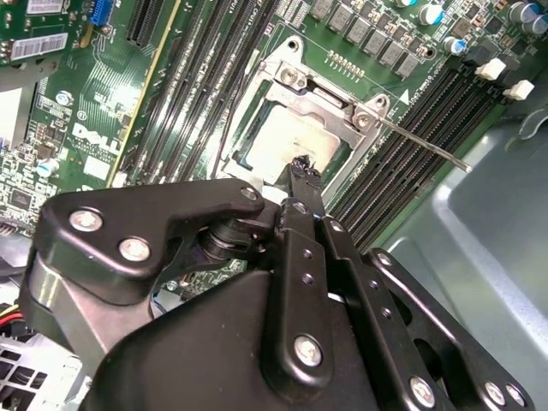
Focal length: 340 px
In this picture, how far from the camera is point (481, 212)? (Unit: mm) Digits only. 179
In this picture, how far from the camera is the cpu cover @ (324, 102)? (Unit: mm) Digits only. 176
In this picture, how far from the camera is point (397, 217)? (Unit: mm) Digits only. 219
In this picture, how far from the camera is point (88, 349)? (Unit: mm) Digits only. 62
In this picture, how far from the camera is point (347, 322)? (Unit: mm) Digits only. 87
